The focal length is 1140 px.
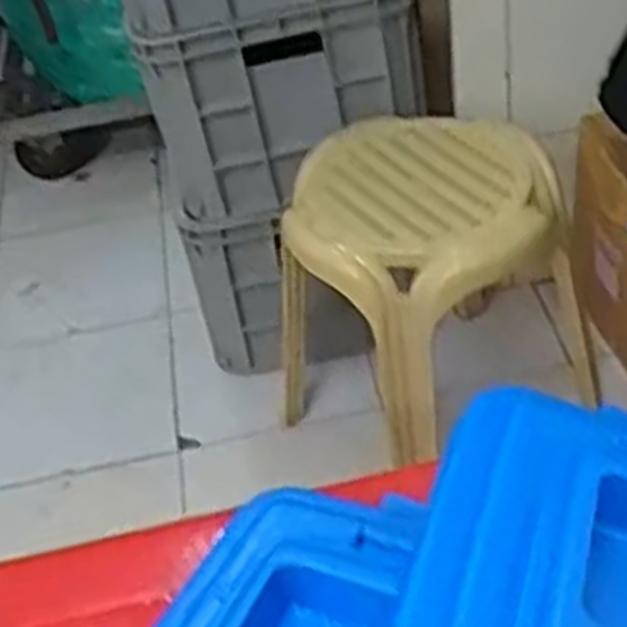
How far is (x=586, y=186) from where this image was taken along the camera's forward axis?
1611 millimetres

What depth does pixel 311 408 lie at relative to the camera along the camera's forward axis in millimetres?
1711

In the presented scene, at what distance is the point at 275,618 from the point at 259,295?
3.180 feet

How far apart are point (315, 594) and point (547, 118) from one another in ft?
3.403

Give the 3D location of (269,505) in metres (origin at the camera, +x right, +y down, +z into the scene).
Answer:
(-0.030, 0.135, 0.822)

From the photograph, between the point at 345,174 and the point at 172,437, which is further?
the point at 172,437

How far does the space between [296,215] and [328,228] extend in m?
0.047

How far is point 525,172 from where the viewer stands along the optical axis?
1298mm

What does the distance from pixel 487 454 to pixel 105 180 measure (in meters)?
1.505

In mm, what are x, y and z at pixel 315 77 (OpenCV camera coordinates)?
(1, -300, 1434)

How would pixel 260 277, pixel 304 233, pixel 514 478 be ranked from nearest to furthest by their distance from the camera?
pixel 514 478
pixel 304 233
pixel 260 277

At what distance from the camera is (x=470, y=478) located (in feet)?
2.352

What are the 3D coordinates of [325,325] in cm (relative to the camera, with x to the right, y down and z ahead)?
(1.8, 1.7, 168.5)

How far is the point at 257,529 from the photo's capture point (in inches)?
31.79

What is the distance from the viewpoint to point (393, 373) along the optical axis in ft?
4.406

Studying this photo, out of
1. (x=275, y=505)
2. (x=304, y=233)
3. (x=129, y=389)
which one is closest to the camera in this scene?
(x=275, y=505)

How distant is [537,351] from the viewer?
181.5cm

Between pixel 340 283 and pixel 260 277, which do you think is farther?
pixel 260 277

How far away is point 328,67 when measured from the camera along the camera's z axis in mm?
1429

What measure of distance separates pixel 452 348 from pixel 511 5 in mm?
572

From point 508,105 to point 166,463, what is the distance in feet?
2.329

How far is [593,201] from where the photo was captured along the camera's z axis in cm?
158.6

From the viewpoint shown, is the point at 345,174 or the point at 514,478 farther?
the point at 345,174
